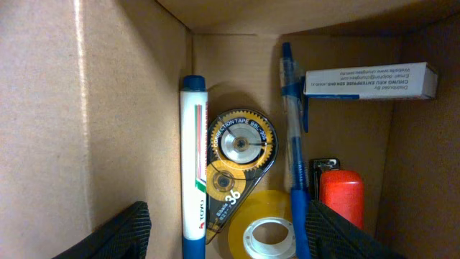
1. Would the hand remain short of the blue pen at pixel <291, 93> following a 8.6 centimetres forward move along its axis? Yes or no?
No
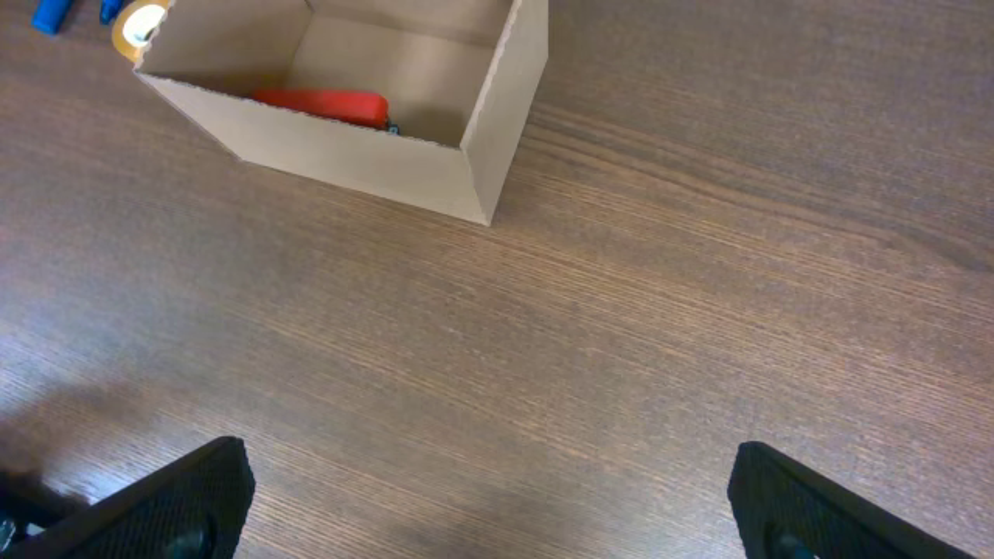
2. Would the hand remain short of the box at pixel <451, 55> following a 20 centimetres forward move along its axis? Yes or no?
Yes
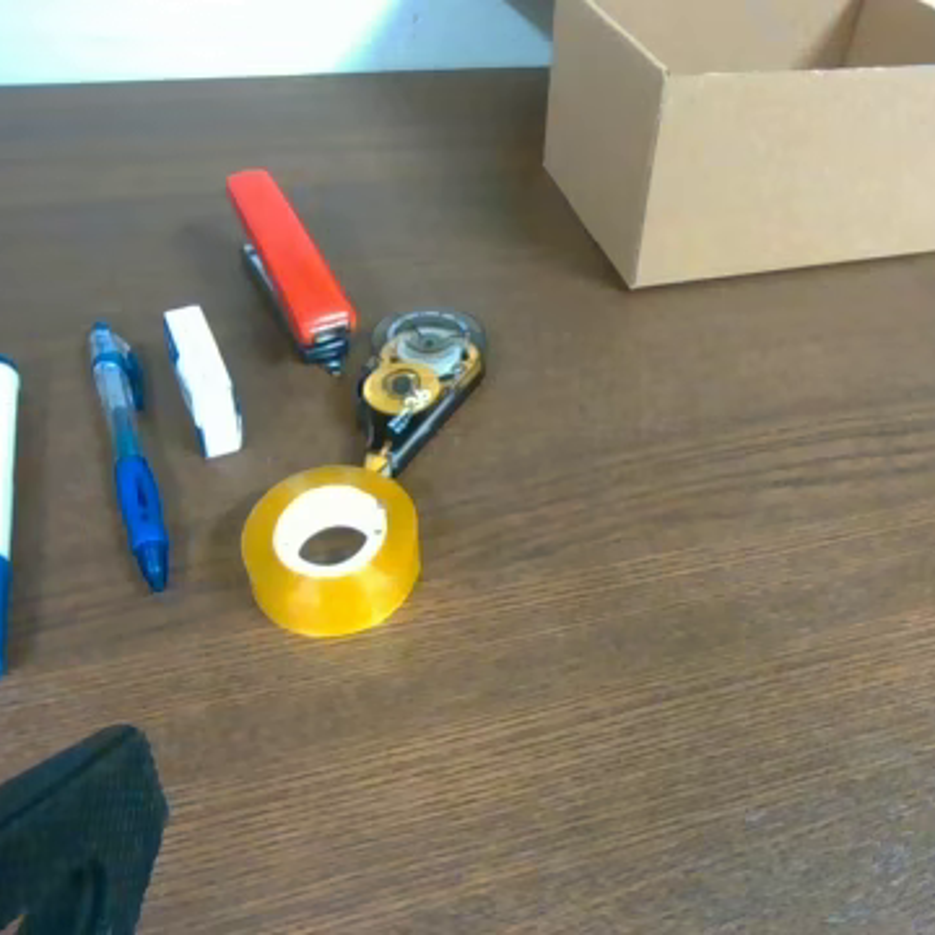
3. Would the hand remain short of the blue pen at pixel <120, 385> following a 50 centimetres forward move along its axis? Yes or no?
No
